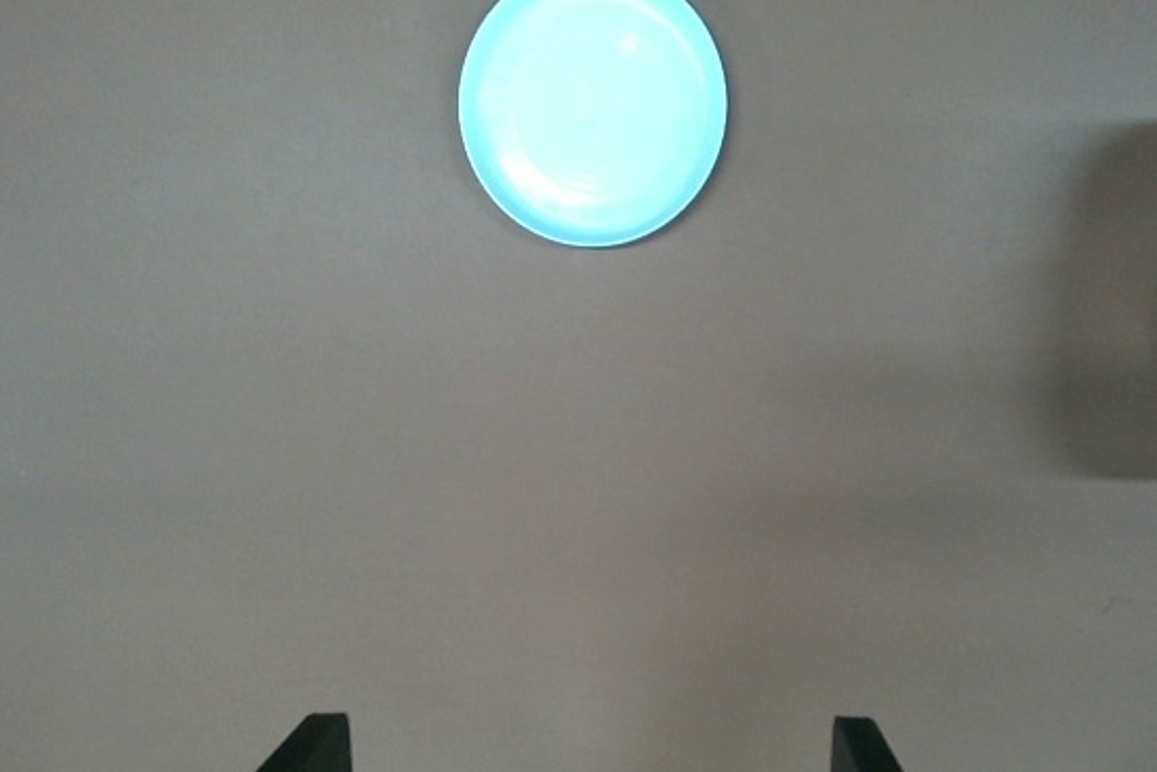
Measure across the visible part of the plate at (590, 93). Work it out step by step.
Physical span: about 18.4 cm
Edge pixels: (459, 103), (726, 103)
Span in the image = 726 - 459 = 267 px
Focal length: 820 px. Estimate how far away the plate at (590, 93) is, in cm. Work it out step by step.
Distance from the camera = focal length * physical span / span in the image = 820 * 18.4 / 267 = 56.5 cm
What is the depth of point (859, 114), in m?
0.569
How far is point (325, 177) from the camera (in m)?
0.593
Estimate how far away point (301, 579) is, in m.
0.666
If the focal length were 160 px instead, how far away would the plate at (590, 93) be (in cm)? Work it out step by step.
Distance from the camera = focal length * physical span / span in the image = 160 * 18.4 / 267 = 11.0 cm
